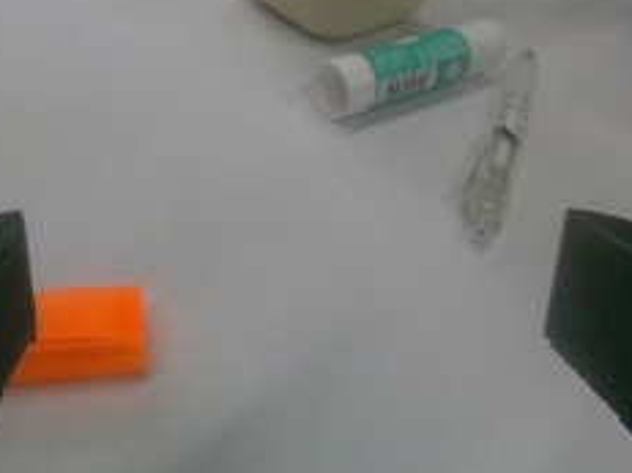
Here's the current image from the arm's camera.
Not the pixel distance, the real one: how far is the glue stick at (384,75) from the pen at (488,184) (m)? I'd say 0.062 meters.
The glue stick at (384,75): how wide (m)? 0.023 meters, roughly.
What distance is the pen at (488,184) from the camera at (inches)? Roughly 8.7 inches from the viewpoint.
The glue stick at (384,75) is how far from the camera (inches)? Roughly 9.8 inches from the viewpoint.
